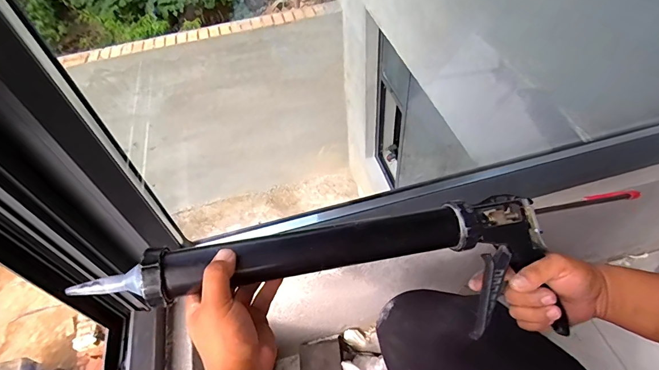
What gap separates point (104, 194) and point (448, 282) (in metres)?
0.770

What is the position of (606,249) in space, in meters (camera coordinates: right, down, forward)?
(0.741, 0.172, 1.003)

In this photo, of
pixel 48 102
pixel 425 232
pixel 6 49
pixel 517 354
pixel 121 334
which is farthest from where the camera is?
pixel 121 334

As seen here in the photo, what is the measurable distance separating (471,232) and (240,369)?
0.297 meters

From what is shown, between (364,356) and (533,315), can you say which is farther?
(364,356)

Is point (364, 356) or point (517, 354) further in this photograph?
point (364, 356)

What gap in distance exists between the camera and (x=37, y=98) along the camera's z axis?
35.3 cm

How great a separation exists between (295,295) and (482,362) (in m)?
0.352

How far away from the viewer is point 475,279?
1.588ft

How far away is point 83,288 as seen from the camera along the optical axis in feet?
1.281

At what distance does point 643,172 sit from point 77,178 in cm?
99.5

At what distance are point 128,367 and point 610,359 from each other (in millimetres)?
1045

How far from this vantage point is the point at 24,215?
39.4 cm

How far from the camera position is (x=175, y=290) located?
39.2 cm

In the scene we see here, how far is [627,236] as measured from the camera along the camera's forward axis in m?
0.969

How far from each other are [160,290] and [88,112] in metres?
0.219

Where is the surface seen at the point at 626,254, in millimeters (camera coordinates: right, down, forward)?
(818, 191, 1036)

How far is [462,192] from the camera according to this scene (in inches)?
27.83

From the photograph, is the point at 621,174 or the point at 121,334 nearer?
the point at 121,334

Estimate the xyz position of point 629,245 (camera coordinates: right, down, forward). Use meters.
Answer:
(0.814, 0.164, 1.020)

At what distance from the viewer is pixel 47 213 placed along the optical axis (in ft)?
1.338

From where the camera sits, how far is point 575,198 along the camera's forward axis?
76.0 centimetres

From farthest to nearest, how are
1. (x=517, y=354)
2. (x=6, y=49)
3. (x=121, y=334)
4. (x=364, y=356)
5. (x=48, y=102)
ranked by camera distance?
(x=364, y=356), (x=121, y=334), (x=517, y=354), (x=48, y=102), (x=6, y=49)
